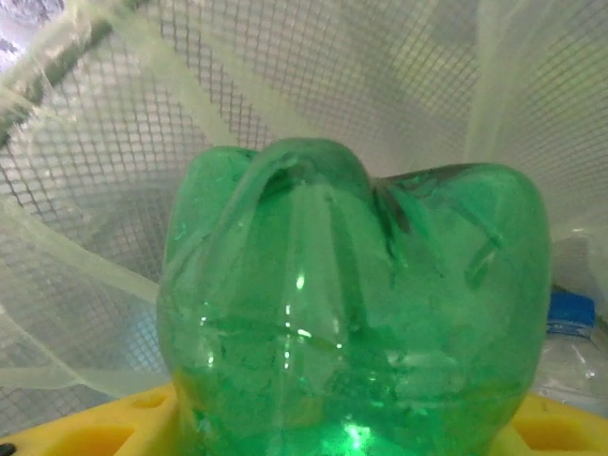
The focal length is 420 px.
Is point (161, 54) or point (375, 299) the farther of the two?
point (161, 54)

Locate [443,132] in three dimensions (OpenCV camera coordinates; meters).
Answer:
(0.054, -0.037, 0.162)

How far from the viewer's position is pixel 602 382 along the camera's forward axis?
0.781ft

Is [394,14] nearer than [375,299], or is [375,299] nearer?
[375,299]

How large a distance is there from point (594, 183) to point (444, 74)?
0.074 meters

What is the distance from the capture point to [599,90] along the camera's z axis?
0.395 feet

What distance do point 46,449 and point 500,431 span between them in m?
0.070

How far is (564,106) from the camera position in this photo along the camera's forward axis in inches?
5.18

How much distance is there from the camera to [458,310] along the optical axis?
0.200 feet

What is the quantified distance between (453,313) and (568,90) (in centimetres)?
10.3

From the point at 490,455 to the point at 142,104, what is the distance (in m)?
0.116

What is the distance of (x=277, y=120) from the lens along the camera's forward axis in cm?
14.4

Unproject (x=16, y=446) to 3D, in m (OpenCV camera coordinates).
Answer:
(-0.044, 0.034, 0.064)

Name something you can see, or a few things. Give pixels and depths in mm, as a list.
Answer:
- green bottle (352, 325): 59 mm
- blue-capped bottle (572, 337): 250 mm

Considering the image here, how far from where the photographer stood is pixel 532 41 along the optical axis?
11.6 cm

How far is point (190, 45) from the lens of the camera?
115 millimetres

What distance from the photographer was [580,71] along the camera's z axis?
0.118 m

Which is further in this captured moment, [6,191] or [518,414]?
[6,191]
